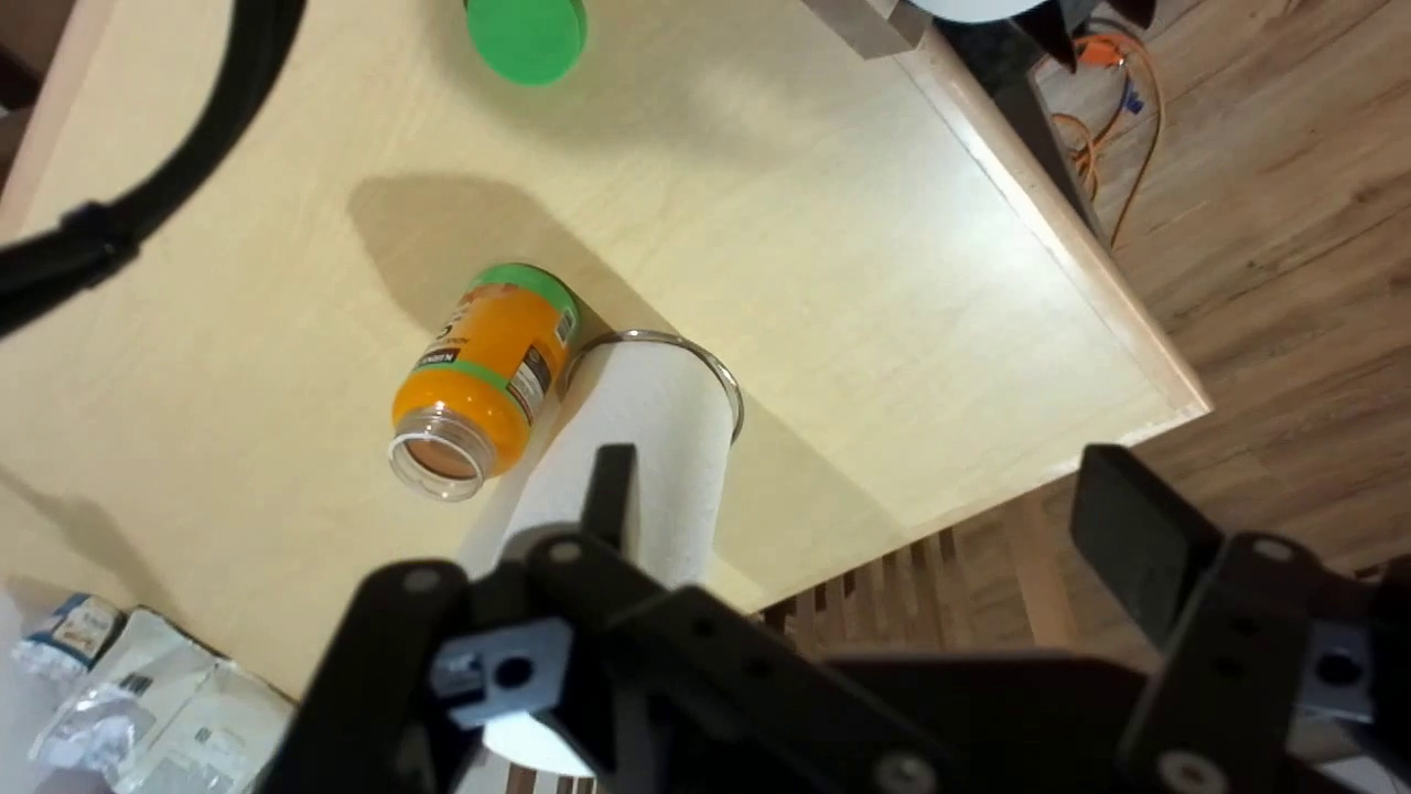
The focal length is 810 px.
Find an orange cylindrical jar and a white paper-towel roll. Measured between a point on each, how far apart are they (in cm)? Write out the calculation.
Orange cylindrical jar: at (467, 404), depth ≈ 50.4 cm
White paper-towel roll: at (648, 400), depth ≈ 57.9 cm
Difference across the image ≈ 10.7 cm
Depth difference = 57.9 − 50.4 = 7.5 cm
Straight-line distance = √(difference across the image² + depth difference²) = √(10.7² + 7.5²) = 13.1 cm
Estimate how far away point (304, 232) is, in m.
0.63
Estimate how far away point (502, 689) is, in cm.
11.4
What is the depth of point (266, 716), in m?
1.09
